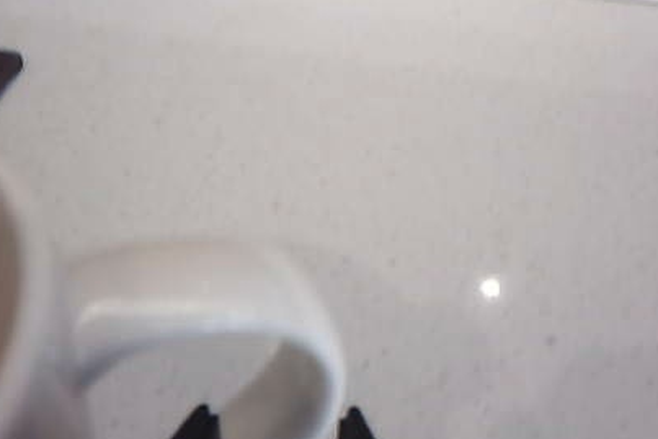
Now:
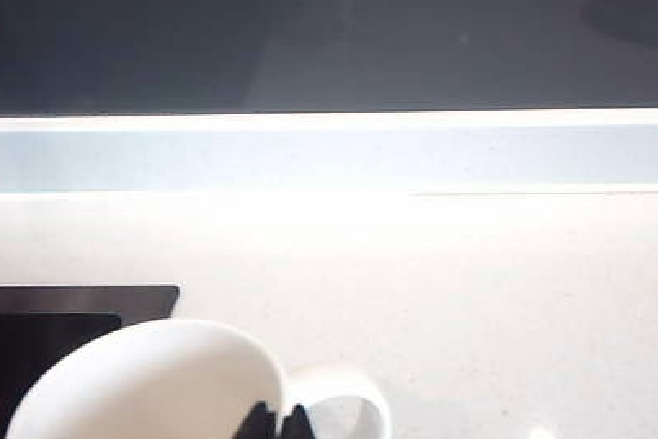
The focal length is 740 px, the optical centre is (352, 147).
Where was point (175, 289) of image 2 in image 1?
[16, 59]
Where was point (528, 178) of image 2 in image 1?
out of view
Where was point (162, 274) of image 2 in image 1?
[1, 33]
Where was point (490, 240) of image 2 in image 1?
[537, 54]
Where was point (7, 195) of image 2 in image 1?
out of view
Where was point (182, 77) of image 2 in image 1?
out of view
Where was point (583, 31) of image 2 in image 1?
out of view
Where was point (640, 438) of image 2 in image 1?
out of view
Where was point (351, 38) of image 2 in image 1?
out of view
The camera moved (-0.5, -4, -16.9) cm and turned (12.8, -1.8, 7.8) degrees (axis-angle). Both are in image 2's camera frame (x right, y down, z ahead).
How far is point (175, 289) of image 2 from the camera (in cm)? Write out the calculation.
In image 1: (16, 59)
Lens distortion: small
Corrected for the turn = (16, 59) rotated by (-12.8, 1.8, -7.8) degrees = (44, 269)
Parallax in x = 44 - 175 = -131 px
Pixels from centre = 44 - 352 = -308 px
Depth = (focal length × move right - pixels from centre × move ahead) / parallax = (740 × (-0.5) - (-308) × (-16.9)) / (-131) = (-370 - 5205.2) / (-131) = -5575.2 / (-131) = 42.6 cm
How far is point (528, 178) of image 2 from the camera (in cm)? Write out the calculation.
In image 1: out of view, so can't triangulate
Depth ≈ 51.4 cm
